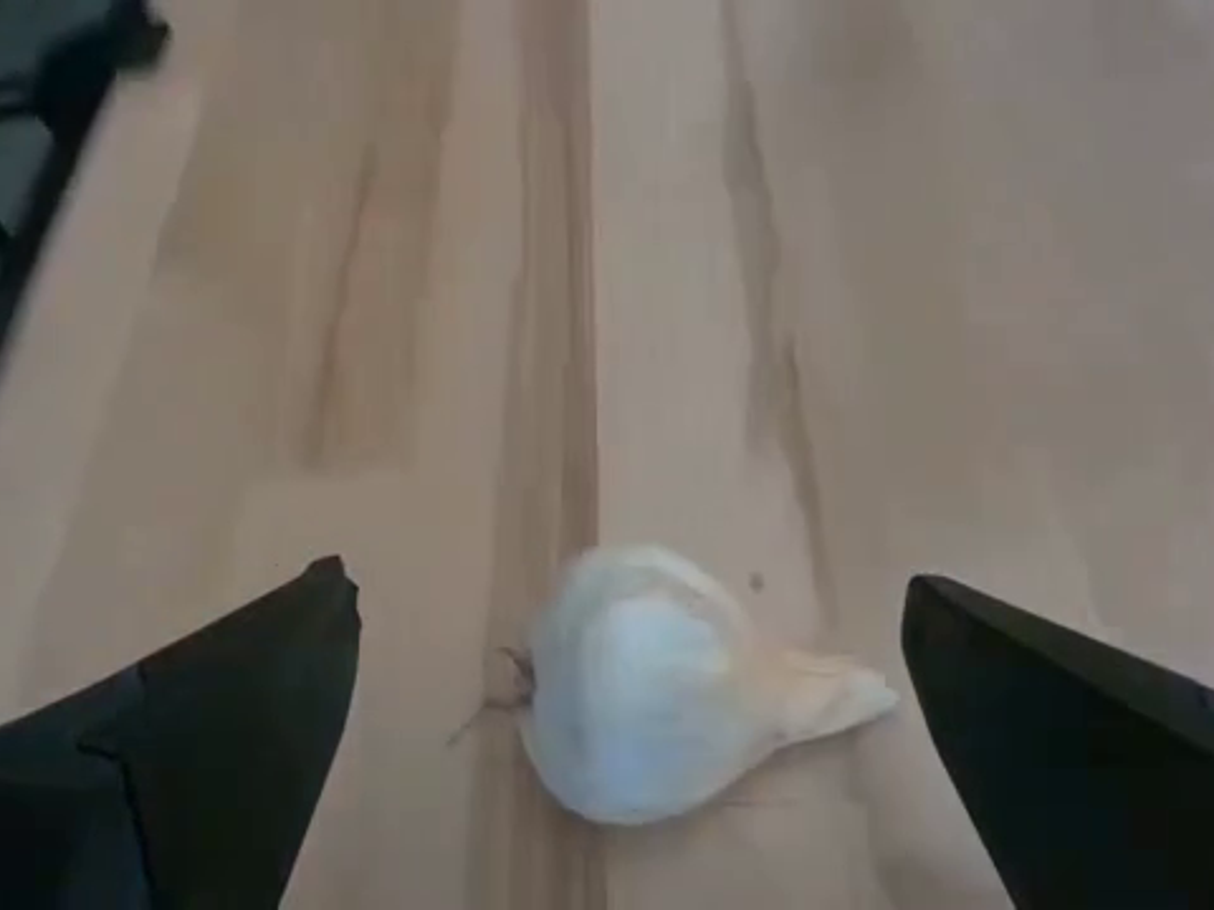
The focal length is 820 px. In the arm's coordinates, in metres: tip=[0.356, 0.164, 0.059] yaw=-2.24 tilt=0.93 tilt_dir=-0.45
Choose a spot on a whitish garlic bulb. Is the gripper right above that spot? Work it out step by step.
Whitish garlic bulb: pixel (653, 683)
Spot straight below the gripper: (679, 661)
Gap right in the image ≈ -0.004 m
Gap up in the image ≈ -0.003 m
Image right, in the arm's axes = (cos(yaw), sin(yaw)) = (cos(-2.24), sin(-2.24)) = (-0.620, -0.784)
Image up, in the arm's axes = (-sin(yaw), cos(yaw)) = (0.784, -0.620)
Move = gap right · image right + gap up · image up = -0.004 · (-0.620, -0.784) + (-0.003) · (0.784, -0.620) = (0.000, 0.005) m
Target = tip + move = (0.356, 0.164) + (0.000, 0.005) = (0.356, 0.169) m
Distance to move = √(0.000² + 0.005²) = 0.005 m
Lined up (within 0.02 m)? 0.005 < 0.02, so yes
